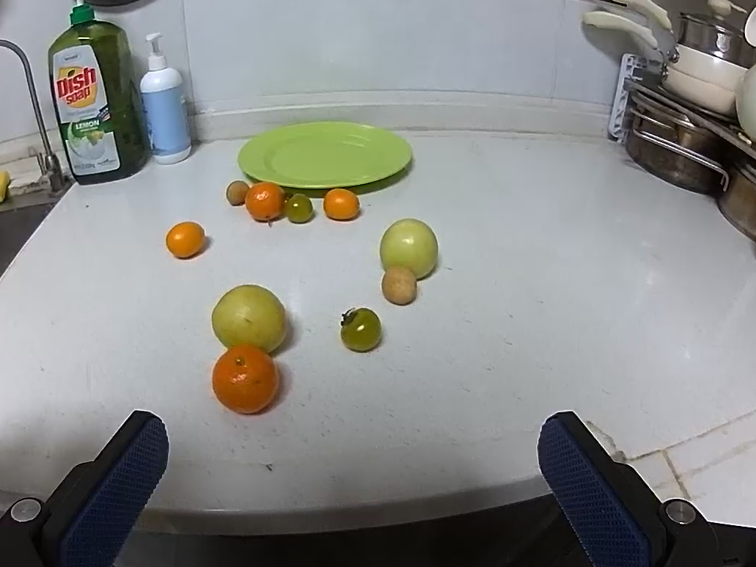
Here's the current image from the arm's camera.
1. If you trim the photo inward from its left edge, which gets cut off first, the green tomato at pixel <360, 329> or the lone orange at pixel <186, 239>?
the lone orange
2. Measuring sideways from the yellow-green apple at pixel <250, 318>, which edge of the frame, left or right, could a ruler reach in the shortest distance?
left
3. Does dragging the lone orange at pixel <186, 239> rightward take it away from the middle of the image?
no
